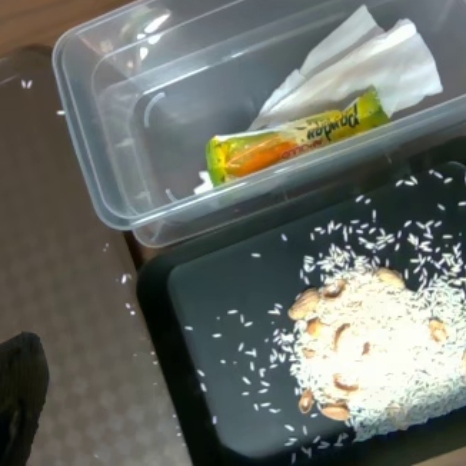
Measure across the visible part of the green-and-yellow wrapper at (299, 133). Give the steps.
Actual size ≈ 13.2 cm
Opposite edges: (207, 164), (381, 106)
Size in the image = √((381 - 207)² + (164 - 106)²) = 183 px
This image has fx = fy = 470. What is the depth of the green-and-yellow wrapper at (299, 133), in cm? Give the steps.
Depth = focal length · actual size / size in the image = 470 · 13.2 / 183 = 33.9 cm
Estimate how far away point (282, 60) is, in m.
0.371
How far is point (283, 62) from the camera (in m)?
0.371
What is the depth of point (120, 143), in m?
0.359
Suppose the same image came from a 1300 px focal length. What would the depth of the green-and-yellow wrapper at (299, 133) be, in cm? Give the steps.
Depth = focal length · actual size / size in the image = 1300 · 13.2 / 183 = 93.8 cm
